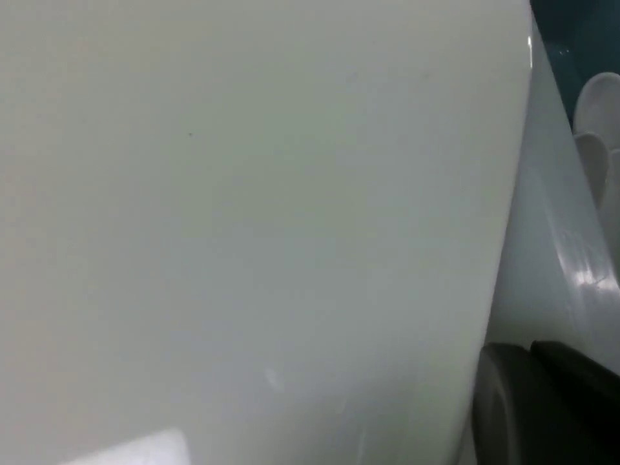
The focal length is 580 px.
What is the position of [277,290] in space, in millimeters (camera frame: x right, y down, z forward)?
(-9, 16, 157)

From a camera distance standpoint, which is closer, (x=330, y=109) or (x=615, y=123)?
(x=330, y=109)

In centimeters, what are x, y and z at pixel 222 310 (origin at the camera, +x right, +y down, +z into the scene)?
(-2.3, 2.1, 15.3)

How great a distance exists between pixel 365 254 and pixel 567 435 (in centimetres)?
8.2

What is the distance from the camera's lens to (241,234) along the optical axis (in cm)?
16.2

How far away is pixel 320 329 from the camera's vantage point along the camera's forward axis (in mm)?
154

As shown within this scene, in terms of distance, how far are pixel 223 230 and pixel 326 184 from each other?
32 millimetres

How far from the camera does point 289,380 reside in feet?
0.486

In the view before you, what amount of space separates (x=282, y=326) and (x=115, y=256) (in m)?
0.049

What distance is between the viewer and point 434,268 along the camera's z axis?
161mm

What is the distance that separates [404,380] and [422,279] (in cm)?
2.7

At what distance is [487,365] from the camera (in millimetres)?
110

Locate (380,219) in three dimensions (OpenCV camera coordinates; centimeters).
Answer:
(2.0, -0.4, 16.5)

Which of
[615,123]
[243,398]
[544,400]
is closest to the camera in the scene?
[544,400]

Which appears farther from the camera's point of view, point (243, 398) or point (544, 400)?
point (243, 398)

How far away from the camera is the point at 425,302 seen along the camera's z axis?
0.518 feet

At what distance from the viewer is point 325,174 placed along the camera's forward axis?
0.553ft

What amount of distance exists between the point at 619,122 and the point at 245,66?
0.242 m

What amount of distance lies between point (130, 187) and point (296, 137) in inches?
1.94

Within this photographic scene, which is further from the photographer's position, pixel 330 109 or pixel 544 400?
pixel 330 109

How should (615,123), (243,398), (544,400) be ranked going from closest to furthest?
(544,400)
(243,398)
(615,123)

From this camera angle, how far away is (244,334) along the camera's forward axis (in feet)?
0.496

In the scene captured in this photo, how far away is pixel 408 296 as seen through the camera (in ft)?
0.520
